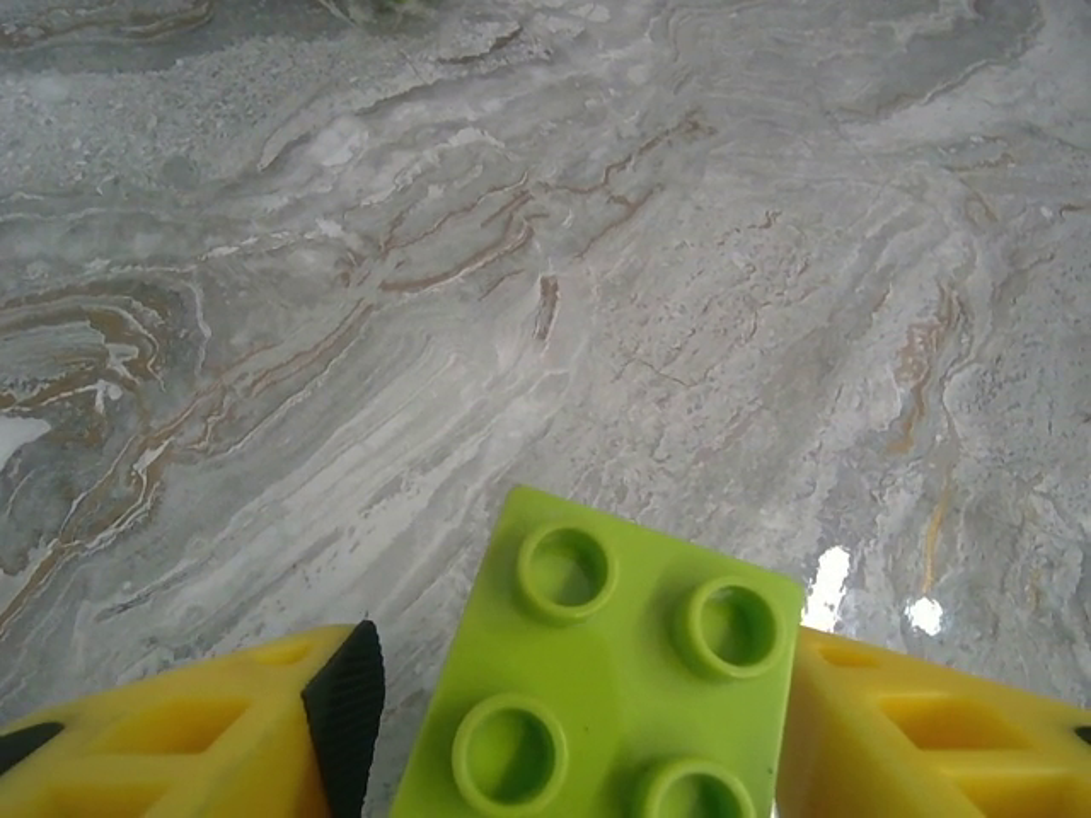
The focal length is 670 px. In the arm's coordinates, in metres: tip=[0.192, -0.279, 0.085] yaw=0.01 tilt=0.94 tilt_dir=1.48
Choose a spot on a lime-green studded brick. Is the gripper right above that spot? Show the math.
Lime-green studded brick: at (623, 682)
Spot straight below the gripper: (563, 661)
Gap right in the image ≈ 0.001 m
Gap up in the image ≈ -0.006 m
Image right, in the arm's axes = (cos(yaw), sin(yaw)) = (cos(0.01), sin(0.01)) = (1.000, 0.010)
Image up, in the arm's axes = (-sin(yaw), cos(yaw)) = (-0.010, 1.000)
Move = gap right * image right + gap up * image up = 0.001 * (1.000, 0.010) + (-0.006) * (-0.010, 1.000) = (0.001, -0.006) m
Target = tip + move = (0.192, -0.279) + (0.001, -0.006) = (0.193, -0.285) m
Distance to move = sqrt(0.001^2 + (-0.006)^2) = 0.006 m
Lined up (within 0.02 m)? 0.006 < 0.02, so yes
